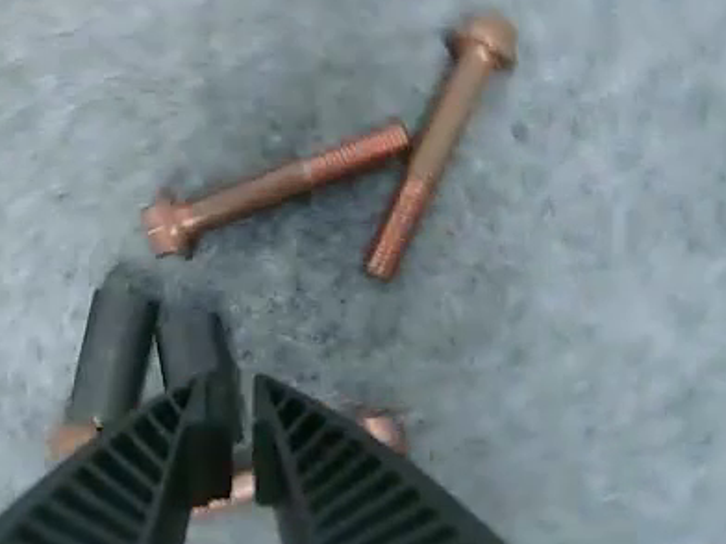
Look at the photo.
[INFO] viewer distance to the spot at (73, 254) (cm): 23.4
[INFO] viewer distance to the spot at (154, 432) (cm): 11.4
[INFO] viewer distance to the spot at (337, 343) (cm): 22.6
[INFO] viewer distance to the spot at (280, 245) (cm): 23.1
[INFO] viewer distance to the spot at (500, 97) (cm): 23.4
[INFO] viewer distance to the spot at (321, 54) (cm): 23.9
